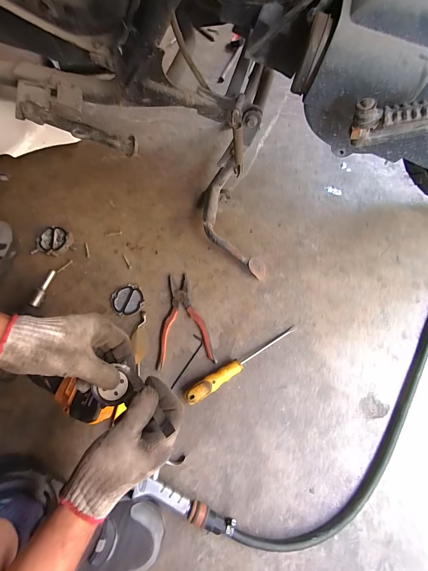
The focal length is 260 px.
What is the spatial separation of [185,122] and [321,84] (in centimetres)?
54.5

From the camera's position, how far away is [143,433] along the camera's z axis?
27.5 centimetres

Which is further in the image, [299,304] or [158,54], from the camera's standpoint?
[299,304]

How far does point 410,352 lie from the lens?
1.658 ft

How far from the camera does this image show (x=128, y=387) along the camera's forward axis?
31.0 cm

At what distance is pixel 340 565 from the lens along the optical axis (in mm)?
389

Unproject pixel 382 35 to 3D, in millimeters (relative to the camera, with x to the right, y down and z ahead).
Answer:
(163, -241, 247)

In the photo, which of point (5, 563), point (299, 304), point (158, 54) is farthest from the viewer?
point (299, 304)

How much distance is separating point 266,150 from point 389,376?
2.016ft

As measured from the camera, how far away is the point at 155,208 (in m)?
0.612

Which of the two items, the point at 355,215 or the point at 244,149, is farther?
the point at 355,215

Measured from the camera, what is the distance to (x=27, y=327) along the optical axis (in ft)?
0.866

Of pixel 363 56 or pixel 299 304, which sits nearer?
pixel 363 56

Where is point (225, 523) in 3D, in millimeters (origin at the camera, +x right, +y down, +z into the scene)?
(17, 358, 388)

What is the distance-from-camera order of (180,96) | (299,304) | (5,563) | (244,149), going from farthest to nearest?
(299,304), (244,149), (180,96), (5,563)

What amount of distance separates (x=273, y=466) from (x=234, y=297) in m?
0.301

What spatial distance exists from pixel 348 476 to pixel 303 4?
661 mm

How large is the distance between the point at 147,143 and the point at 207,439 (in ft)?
2.339

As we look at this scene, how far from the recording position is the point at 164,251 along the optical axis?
1.870 feet

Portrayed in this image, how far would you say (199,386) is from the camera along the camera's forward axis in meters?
0.436

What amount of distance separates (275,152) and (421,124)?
0.462 meters

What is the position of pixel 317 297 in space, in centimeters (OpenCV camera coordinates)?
(21.9, 2.4, 54.3)

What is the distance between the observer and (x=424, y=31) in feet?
0.790
